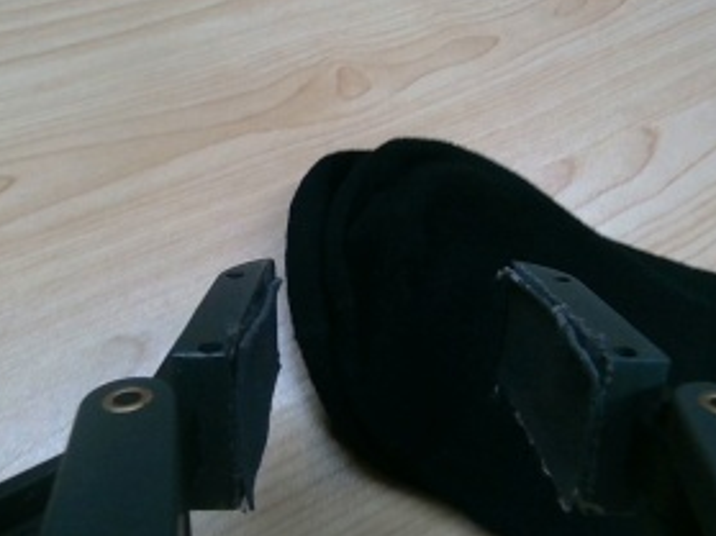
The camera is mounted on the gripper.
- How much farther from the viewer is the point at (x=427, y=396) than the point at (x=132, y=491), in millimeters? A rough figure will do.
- 58 mm.
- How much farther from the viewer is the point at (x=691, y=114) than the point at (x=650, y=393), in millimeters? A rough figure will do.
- 118 mm.
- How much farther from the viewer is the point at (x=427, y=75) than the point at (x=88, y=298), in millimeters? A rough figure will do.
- 51 mm.
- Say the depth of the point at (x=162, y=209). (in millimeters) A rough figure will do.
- 151 mm.
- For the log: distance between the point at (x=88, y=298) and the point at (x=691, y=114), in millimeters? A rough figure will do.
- 195 mm.
